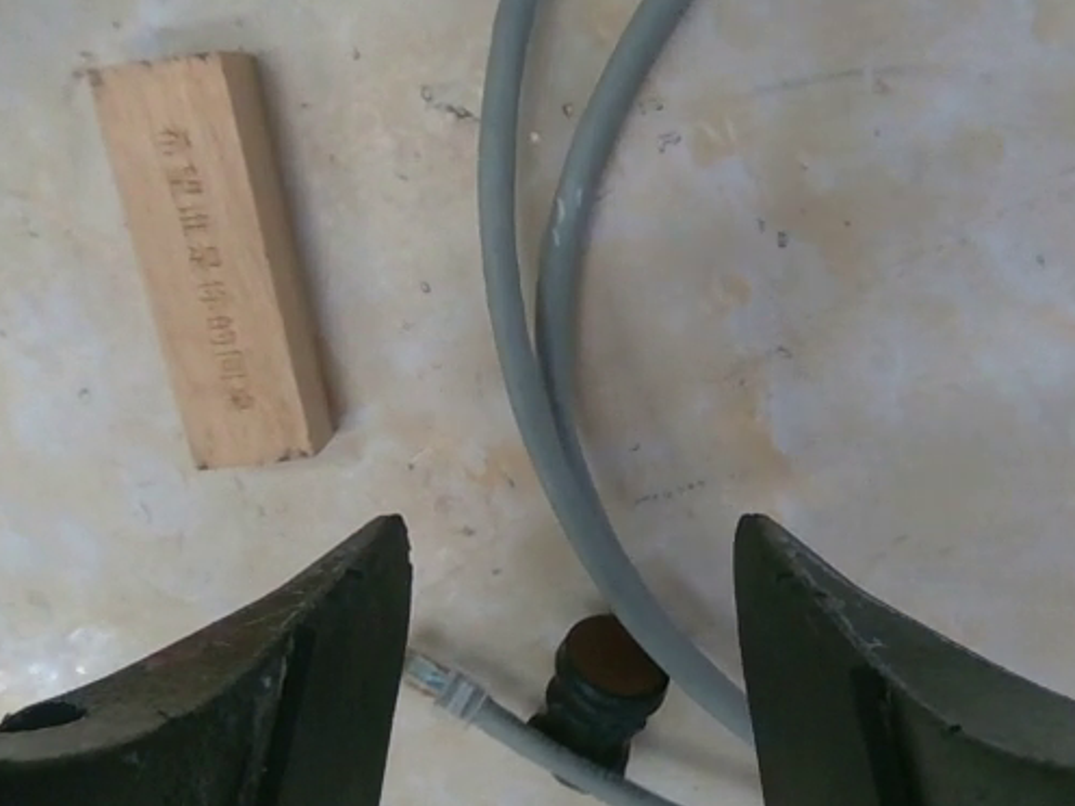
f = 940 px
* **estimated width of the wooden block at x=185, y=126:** 0.03m
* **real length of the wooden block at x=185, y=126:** 0.07m
